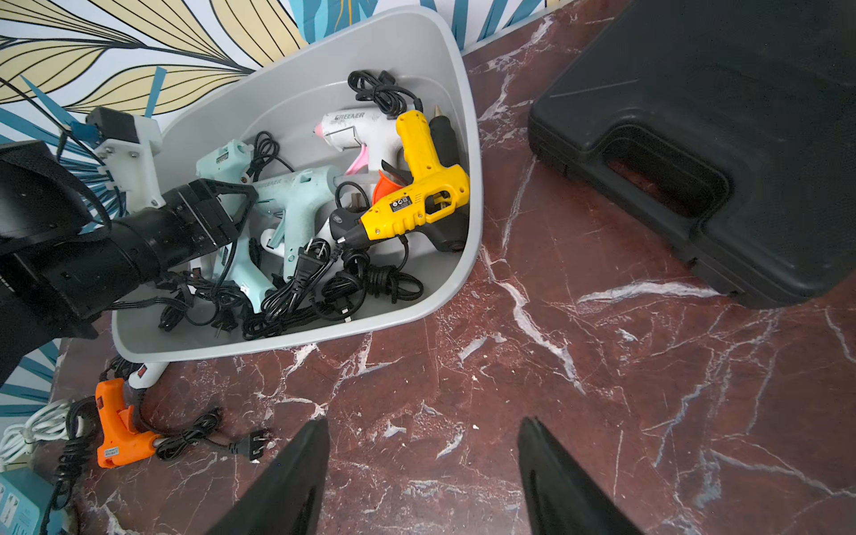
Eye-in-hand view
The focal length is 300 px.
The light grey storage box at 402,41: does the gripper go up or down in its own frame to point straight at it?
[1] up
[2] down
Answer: 1
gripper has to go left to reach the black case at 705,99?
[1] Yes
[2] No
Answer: 2
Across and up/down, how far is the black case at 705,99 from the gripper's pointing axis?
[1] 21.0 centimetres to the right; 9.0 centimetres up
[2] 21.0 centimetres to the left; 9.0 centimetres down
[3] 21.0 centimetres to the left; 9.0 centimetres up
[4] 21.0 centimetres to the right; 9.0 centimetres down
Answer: 1
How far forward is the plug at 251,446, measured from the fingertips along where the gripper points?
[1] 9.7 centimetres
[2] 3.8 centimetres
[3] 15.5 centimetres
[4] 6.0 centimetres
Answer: 3
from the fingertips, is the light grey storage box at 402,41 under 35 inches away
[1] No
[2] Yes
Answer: 2
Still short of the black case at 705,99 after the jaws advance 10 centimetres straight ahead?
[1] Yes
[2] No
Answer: 1
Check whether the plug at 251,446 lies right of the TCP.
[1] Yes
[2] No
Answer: 2
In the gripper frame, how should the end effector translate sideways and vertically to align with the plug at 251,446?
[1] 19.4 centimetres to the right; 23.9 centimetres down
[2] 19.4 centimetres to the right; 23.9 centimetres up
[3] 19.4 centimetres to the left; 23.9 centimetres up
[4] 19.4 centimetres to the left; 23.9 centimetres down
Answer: 4
